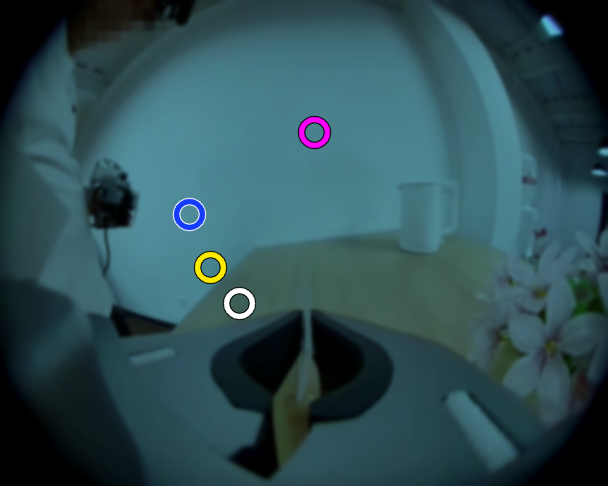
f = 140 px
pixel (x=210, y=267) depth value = 78 cm
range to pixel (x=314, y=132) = 57 cm
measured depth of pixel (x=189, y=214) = 69 cm
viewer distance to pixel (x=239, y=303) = 31 cm
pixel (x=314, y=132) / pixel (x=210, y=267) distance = 93 cm
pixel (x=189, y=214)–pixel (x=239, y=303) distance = 70 cm
